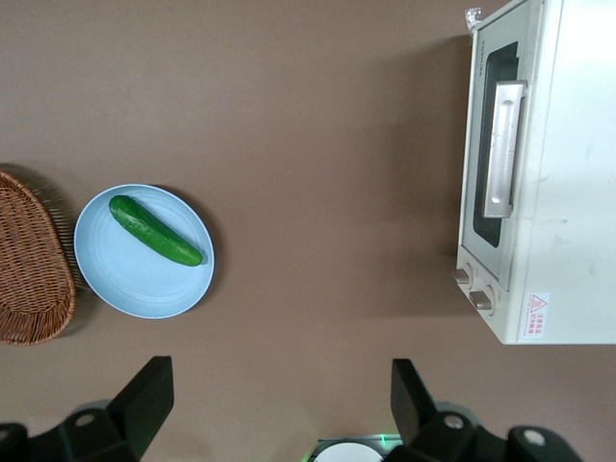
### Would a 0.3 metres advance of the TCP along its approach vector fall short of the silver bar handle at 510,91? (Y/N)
N

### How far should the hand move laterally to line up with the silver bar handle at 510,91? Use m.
0.195 to the right

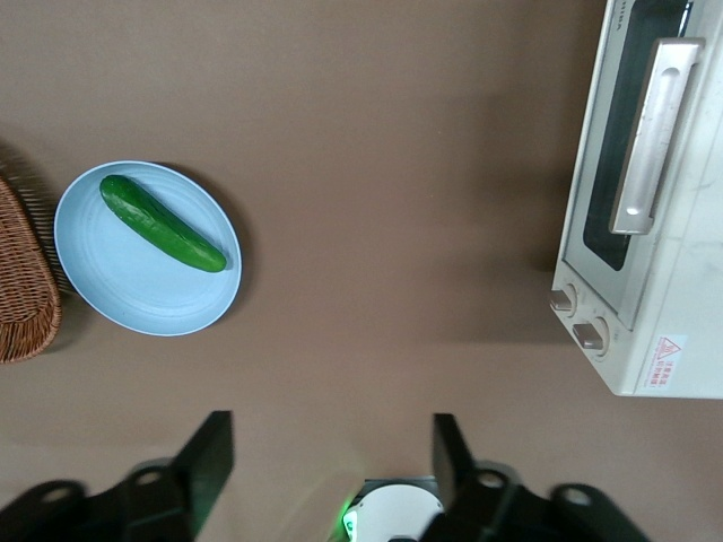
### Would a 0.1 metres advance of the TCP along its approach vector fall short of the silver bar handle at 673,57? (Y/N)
Y

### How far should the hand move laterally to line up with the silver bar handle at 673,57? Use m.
0.209 to the right

